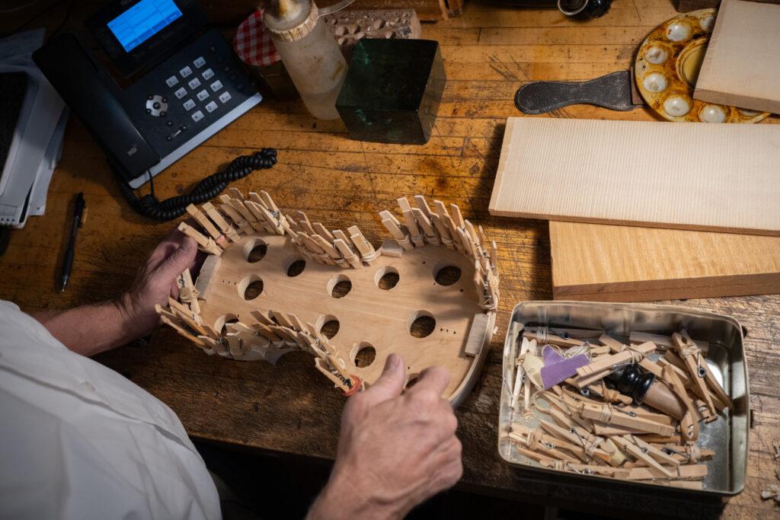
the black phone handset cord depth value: 119 cm
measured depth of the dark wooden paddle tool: 111 cm
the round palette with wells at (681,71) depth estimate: 109 cm
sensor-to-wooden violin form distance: 106 cm
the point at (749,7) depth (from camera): 109 cm
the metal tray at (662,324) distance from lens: 92 cm
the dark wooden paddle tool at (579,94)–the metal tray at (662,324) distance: 34 cm
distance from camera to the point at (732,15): 108 cm
